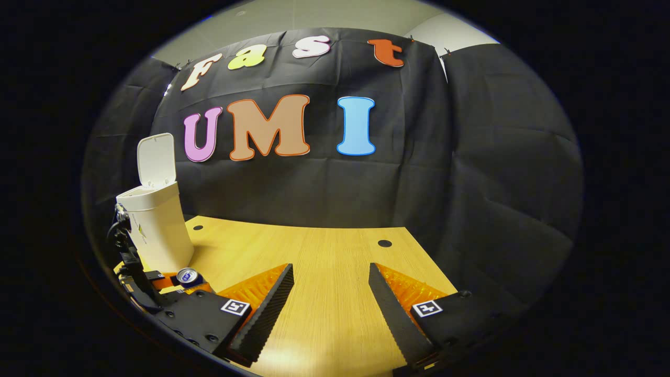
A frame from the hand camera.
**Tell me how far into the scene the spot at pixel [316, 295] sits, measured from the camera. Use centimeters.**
35.7 cm or so.

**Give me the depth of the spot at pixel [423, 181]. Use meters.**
Looks like 0.682 m.

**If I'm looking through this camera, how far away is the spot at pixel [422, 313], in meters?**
About 0.061 m from the camera.

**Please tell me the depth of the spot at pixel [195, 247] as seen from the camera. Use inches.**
I'd say 18.7 in.

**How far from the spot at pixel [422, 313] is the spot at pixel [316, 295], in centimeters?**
About 35.6 cm, straight-line.

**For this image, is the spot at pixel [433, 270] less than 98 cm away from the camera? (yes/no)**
yes

